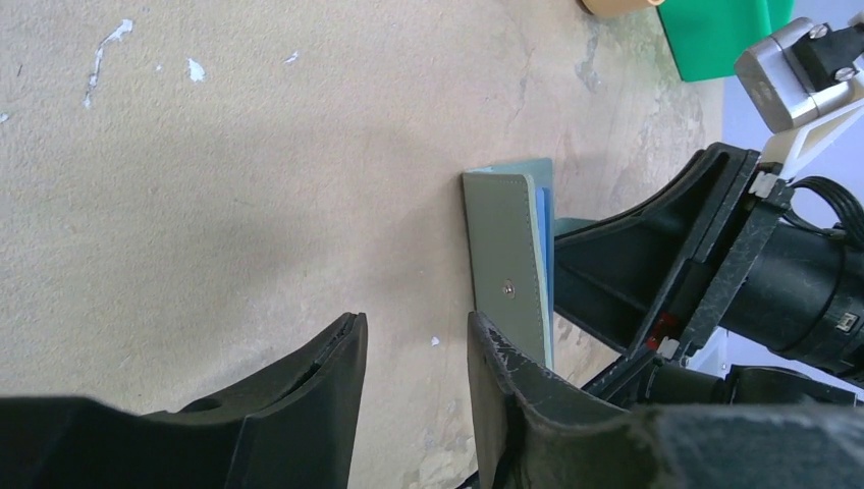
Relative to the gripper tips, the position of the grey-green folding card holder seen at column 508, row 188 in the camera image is higher.
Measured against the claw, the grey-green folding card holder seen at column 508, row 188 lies right.
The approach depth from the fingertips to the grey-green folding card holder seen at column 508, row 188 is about 8.3 cm.
